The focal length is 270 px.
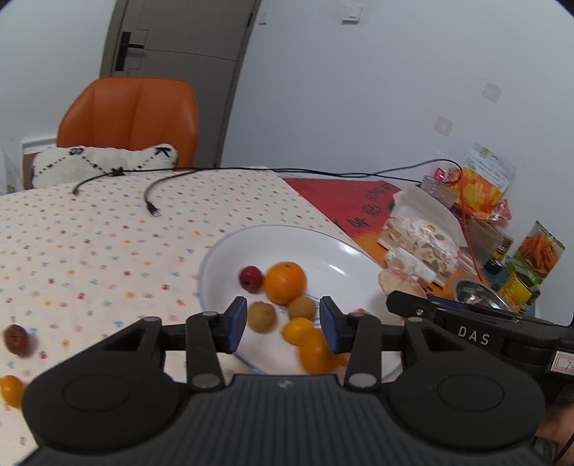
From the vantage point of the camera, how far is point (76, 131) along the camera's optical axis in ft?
1.870

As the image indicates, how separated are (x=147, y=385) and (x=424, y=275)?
36.9cm

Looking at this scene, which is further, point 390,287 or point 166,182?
point 166,182

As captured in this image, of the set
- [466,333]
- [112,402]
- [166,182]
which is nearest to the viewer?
[112,402]

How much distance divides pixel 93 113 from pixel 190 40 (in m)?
0.962

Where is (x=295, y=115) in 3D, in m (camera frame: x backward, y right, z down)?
(-1.161, 0.048, -0.584)

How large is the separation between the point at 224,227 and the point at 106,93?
0.695m

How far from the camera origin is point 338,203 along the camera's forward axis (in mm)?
532

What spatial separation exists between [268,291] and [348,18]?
45.00 inches

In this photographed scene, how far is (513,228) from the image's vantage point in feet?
1.737

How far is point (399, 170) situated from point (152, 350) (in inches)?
35.23

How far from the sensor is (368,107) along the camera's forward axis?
0.858m

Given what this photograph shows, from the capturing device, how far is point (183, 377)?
0.170 metres

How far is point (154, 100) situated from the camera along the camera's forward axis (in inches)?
26.31

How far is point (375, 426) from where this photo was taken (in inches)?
1.70

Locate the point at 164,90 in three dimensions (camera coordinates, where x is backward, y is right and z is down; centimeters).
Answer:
(-67.0, -37.1, -46.1)

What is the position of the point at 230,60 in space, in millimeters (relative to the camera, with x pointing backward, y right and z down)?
(-1388, -346, -1135)

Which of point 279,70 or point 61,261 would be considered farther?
point 279,70

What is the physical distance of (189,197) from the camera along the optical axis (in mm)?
392

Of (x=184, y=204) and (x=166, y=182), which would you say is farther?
(x=166, y=182)

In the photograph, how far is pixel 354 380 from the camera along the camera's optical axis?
60 millimetres

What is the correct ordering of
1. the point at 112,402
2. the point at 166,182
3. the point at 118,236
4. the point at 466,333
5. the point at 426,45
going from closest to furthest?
1. the point at 112,402
2. the point at 466,333
3. the point at 118,236
4. the point at 166,182
5. the point at 426,45

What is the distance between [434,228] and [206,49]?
1.598 m
